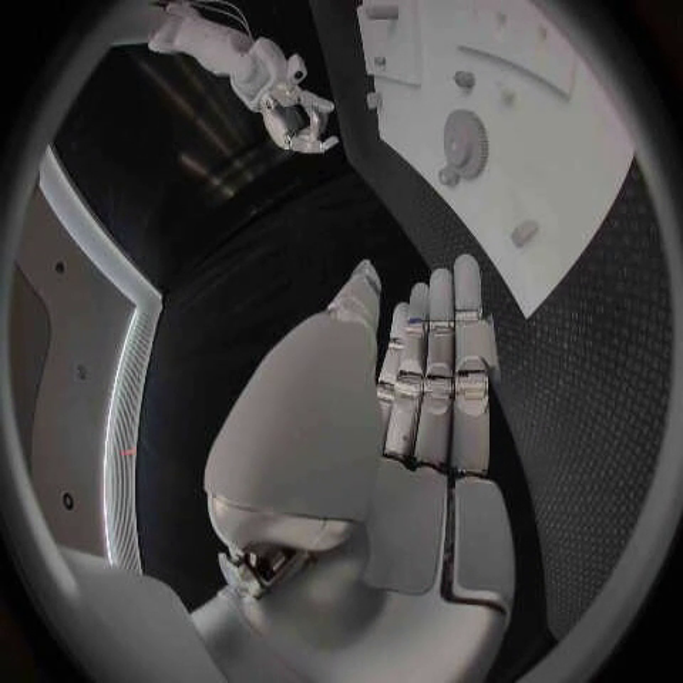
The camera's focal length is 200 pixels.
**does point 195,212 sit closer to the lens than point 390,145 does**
No.

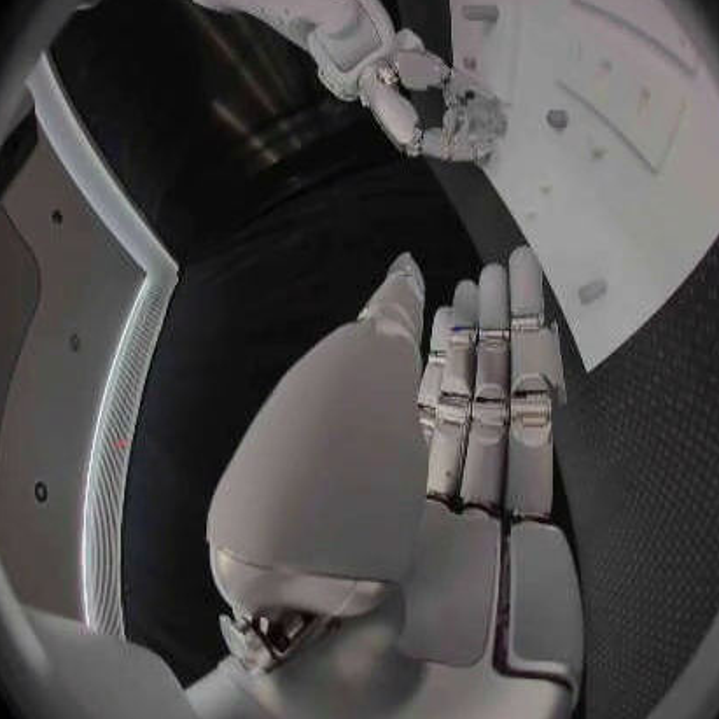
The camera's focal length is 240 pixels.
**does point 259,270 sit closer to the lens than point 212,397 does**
No.

